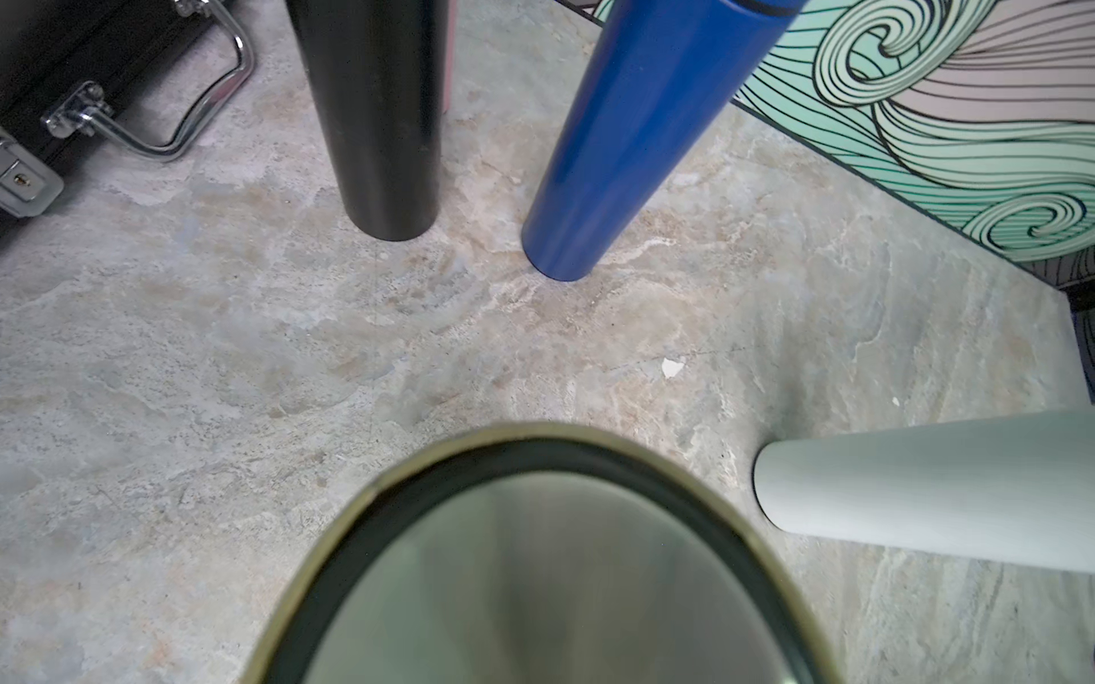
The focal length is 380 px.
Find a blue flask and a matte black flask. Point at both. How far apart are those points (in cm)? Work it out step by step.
Blue flask: pixel (621, 135), depth ≈ 18.0 cm
Matte black flask: pixel (378, 118), depth ≈ 17.9 cm
Difference across the image ≈ 11.4 cm
Depth difference = 18.0 − 17.9 = 0.1 cm
Distance = √(difference across the image² + depth difference²) = √(11.4² + 0.1²) = 11.4 cm
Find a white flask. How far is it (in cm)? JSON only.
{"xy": [924, 491], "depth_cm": 19.9}
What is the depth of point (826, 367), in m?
0.36
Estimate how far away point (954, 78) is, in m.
0.39
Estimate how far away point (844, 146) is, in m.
0.47
